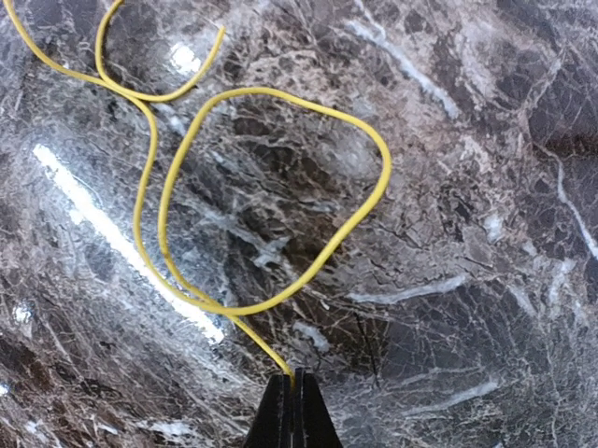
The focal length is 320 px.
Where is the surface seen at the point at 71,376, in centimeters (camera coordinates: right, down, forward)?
(-10.1, 7.0, 11.2)

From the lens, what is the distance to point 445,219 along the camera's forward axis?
0.313 feet

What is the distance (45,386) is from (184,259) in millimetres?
115

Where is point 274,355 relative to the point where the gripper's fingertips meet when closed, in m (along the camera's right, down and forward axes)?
(-0.006, -0.007, 0.010)

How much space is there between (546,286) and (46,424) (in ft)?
0.832

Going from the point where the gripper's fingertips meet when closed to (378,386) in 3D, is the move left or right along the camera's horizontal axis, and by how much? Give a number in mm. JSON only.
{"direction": "right", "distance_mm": 32}

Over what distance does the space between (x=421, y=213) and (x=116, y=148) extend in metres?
0.105

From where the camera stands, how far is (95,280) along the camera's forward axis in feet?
0.345

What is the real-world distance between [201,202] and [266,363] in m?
0.059

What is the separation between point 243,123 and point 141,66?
4.5cm

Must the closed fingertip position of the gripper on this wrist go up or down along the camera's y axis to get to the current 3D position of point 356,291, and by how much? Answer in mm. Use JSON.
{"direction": "up", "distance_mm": 31}

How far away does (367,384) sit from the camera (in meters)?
0.103

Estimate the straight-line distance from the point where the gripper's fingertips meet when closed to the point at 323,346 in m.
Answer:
0.018

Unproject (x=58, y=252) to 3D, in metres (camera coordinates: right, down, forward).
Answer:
(-0.093, 0.011, 0.105)

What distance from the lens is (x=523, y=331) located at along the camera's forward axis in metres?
0.098

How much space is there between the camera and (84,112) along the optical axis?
0.322 ft

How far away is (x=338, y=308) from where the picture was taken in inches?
3.96

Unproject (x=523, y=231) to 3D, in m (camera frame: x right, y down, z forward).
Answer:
(0.083, 0.003, 0.094)

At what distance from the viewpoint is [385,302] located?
0.100 meters

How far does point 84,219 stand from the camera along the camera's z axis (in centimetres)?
10.3

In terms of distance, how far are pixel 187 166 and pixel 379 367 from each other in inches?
3.72

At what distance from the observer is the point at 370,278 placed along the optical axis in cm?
9.9
